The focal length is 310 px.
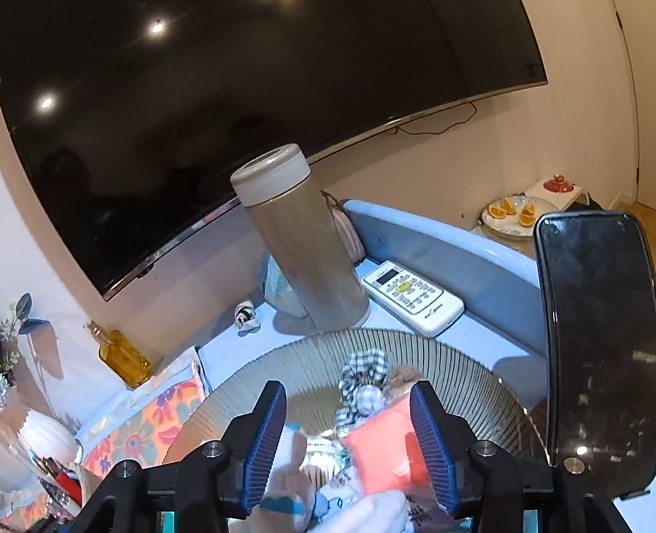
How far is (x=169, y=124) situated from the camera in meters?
0.281

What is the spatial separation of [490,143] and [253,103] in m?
0.577

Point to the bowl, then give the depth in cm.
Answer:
[443,355], 18.6 cm

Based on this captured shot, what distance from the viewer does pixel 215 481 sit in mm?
58

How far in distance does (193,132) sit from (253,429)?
0.319 metres

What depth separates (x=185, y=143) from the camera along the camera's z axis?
0.974 ft

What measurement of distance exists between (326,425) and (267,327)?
0.199 meters

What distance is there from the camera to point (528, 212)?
66.5 centimetres

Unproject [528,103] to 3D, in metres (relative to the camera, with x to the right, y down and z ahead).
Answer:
(0.540, -0.482, 0.646)

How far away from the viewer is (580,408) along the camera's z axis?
0.101 meters

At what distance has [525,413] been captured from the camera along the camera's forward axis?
0.126 metres

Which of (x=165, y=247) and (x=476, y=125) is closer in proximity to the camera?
(x=165, y=247)

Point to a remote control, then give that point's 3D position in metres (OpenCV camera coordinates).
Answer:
[413, 295], at (0.091, 0.030, 0.321)

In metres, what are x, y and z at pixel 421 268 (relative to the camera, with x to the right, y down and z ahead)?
(0.105, 0.001, 0.339)

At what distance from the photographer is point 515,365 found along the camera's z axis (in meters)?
0.220

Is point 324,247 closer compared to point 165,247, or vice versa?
point 324,247

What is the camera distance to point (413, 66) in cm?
38.3

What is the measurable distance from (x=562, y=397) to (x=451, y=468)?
0.315 feet

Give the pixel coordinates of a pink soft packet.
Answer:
(382, 451)

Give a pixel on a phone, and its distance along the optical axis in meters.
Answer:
[599,335], 0.109 meters

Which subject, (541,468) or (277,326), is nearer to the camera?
(541,468)
